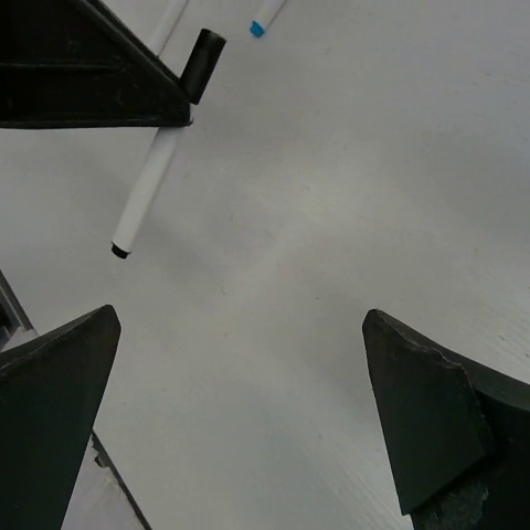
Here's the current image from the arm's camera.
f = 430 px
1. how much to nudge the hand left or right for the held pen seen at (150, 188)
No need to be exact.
left 5 cm
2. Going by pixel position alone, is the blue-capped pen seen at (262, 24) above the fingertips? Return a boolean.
true
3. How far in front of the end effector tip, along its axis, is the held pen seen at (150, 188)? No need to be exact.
9 cm
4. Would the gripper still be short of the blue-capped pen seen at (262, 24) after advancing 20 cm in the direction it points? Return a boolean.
true
